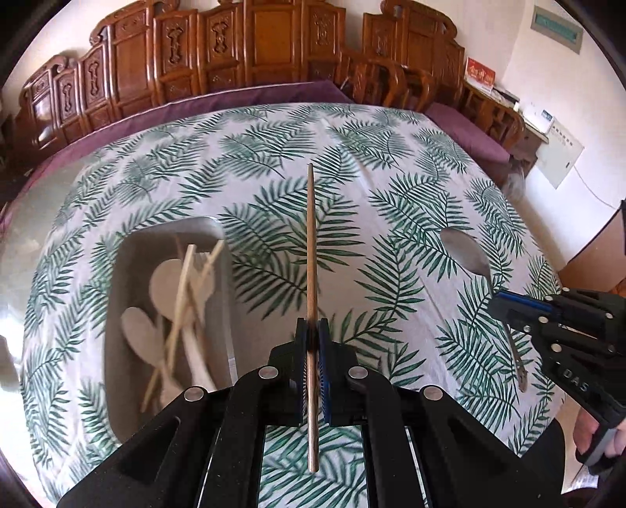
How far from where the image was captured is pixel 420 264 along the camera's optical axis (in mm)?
274

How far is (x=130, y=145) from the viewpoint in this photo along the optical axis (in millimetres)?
387

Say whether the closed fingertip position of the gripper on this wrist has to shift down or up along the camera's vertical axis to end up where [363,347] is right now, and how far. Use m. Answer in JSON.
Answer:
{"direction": "down", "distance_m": 0.043}

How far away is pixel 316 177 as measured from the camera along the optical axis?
0.340m

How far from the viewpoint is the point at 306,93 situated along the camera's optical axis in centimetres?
81.7

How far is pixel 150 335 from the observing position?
0.605 ft

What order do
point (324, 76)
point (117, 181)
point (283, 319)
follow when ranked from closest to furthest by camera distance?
point (283, 319), point (117, 181), point (324, 76)

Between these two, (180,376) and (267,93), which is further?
(267,93)

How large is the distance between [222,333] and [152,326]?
0.235 ft

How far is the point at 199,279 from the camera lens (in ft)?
0.708

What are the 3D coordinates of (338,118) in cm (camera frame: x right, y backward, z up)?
(5.8, -46.8, 33.3)

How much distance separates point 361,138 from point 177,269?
0.406 m

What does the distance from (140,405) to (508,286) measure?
477 mm

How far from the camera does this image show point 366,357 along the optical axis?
212 millimetres

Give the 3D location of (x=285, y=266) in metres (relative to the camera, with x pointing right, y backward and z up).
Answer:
(-0.029, -0.256, -0.001)

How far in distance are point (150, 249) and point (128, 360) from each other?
12.0cm

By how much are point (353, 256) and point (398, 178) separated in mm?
186

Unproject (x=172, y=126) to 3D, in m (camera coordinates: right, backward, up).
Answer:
(-0.328, -0.423, 0.326)

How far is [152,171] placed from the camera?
0.332 meters

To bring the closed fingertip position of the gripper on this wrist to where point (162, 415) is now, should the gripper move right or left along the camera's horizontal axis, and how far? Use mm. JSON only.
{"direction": "left", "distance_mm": 46}

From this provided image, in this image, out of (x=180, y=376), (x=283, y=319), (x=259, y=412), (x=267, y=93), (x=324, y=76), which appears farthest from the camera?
(x=324, y=76)

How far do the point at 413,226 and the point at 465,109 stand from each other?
139.7 centimetres

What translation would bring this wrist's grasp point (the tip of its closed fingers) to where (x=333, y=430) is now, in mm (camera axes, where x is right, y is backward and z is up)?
(18, -43, -108)

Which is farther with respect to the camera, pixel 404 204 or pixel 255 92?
pixel 255 92

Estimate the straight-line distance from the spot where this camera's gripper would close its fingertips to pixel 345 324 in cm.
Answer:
10.5

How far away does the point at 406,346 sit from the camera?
219 millimetres

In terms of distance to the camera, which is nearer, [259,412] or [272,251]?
[259,412]
